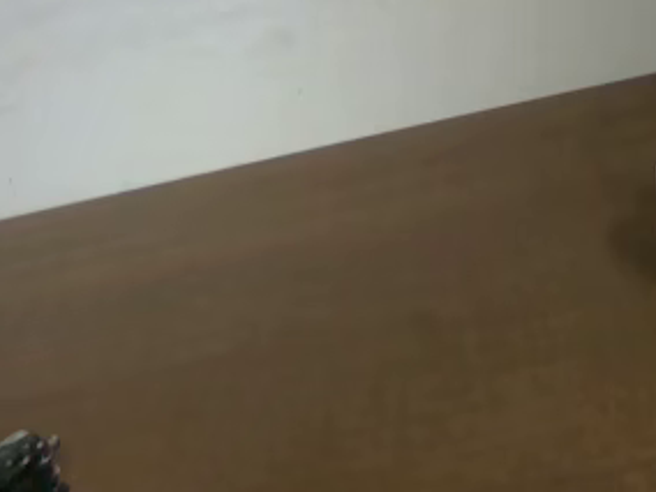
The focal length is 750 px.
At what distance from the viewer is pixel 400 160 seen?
1.886 ft

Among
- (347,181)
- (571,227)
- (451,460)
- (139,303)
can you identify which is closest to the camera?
(451,460)

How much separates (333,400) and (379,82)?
316mm

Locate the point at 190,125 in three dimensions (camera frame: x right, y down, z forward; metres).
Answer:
(-0.112, -0.101, 0.640)

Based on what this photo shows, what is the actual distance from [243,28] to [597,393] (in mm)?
402

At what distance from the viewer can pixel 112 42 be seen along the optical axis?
23.84 inches

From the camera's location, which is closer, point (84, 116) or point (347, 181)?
point (347, 181)

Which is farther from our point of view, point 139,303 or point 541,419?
point 139,303

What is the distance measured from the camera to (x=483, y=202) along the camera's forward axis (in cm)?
48.9

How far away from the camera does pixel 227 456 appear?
0.361 metres

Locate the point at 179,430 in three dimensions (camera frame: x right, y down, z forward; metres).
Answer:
(-0.071, 0.090, 0.386)

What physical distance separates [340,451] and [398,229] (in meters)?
0.186

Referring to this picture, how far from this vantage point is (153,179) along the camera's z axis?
0.668 meters

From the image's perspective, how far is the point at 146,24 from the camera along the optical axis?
596 mm

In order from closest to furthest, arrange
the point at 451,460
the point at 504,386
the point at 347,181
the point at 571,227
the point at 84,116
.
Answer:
1. the point at 451,460
2. the point at 504,386
3. the point at 571,227
4. the point at 347,181
5. the point at 84,116

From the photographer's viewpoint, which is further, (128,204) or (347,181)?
(128,204)

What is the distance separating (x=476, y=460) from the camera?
31.2 cm

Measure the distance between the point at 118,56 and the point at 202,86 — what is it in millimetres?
67

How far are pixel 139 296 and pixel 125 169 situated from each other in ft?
0.617

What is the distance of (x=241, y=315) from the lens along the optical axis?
1.506 ft

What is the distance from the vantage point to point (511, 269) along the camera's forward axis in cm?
41.8

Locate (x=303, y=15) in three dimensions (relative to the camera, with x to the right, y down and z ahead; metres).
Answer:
(-0.018, -0.180, 0.582)

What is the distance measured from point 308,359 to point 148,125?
0.319 meters
